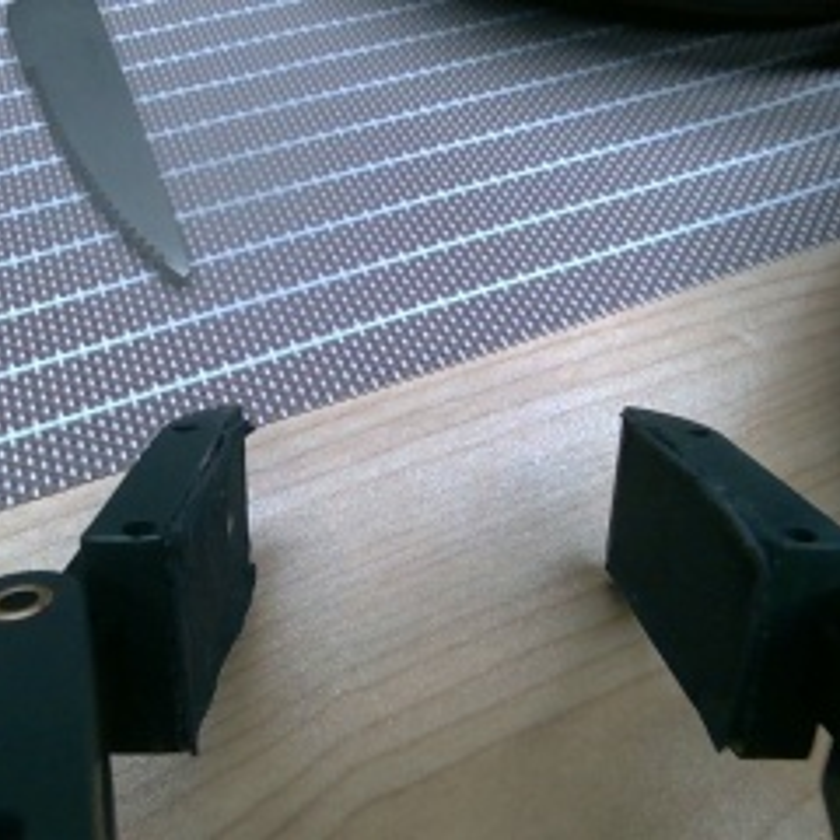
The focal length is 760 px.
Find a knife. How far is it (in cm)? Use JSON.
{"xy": [92, 89], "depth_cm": 16.2}
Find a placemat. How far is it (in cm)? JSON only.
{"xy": [467, 169], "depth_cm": 15.3}
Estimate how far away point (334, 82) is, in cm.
16.8
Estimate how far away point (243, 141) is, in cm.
15.7
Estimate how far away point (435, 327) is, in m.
0.131
